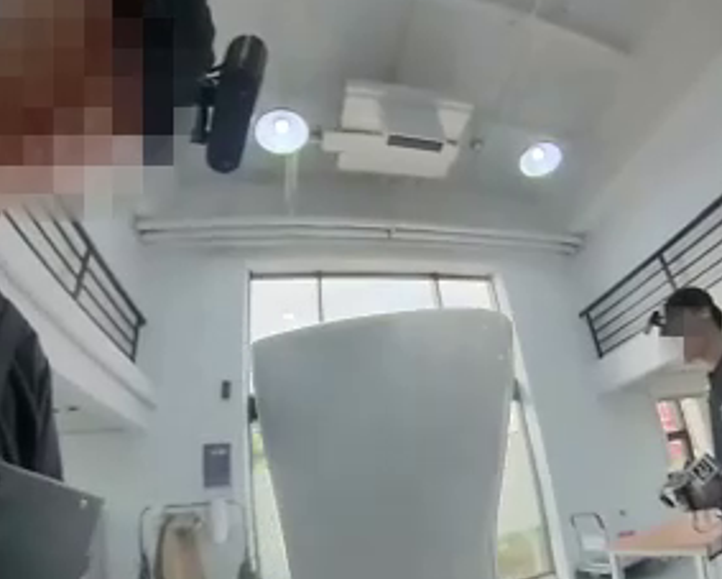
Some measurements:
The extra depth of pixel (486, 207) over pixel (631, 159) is 158 centimetres.
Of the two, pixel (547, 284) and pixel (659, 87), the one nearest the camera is pixel (659, 87).
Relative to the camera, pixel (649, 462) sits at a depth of 544 centimetres.
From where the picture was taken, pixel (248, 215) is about 664 centimetres away.
